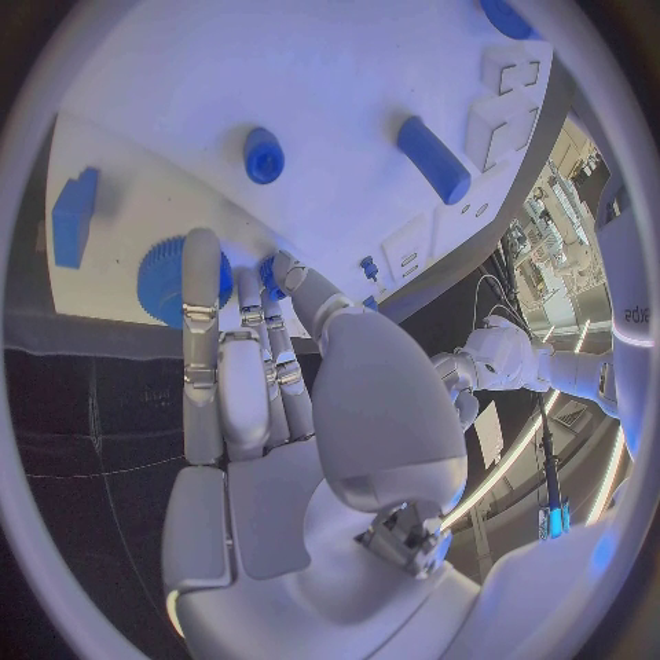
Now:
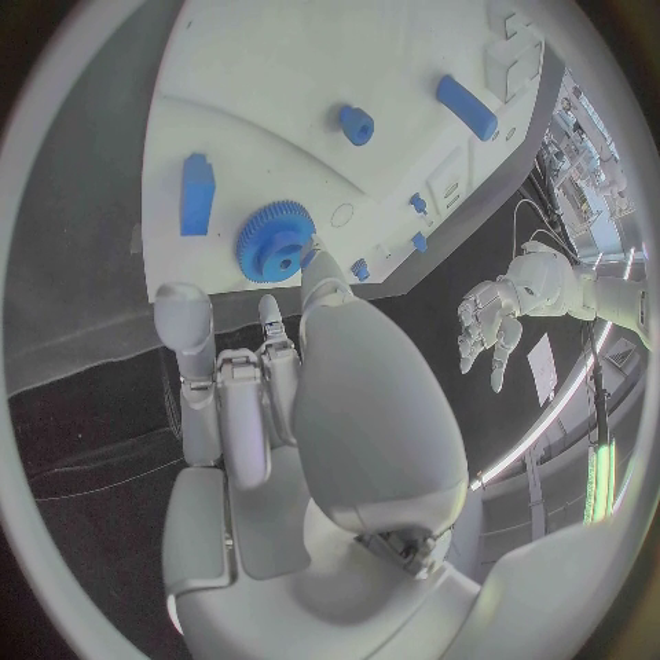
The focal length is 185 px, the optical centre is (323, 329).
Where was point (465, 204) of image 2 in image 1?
[423, 275]
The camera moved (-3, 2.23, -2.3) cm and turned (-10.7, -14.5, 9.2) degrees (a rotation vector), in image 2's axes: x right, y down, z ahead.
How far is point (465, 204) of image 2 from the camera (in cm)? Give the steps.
Same point in image 1: (423, 275)
Lens distortion: too large to triangulate
Depth ≈ 26.9 cm
